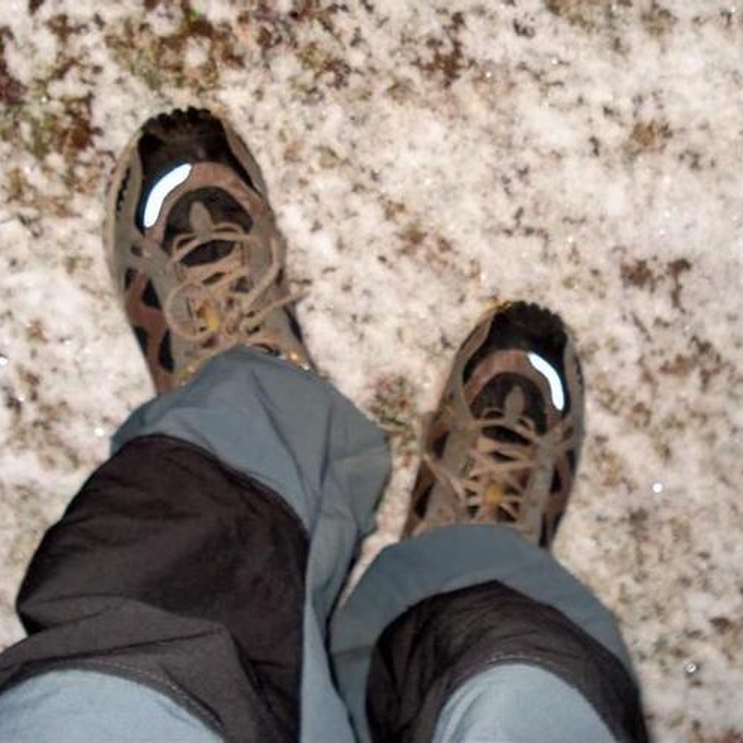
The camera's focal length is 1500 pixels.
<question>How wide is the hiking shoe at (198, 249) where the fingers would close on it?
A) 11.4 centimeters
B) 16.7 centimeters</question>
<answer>A</answer>
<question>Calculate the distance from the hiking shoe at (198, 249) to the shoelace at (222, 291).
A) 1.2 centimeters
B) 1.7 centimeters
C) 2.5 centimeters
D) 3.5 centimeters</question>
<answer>D</answer>
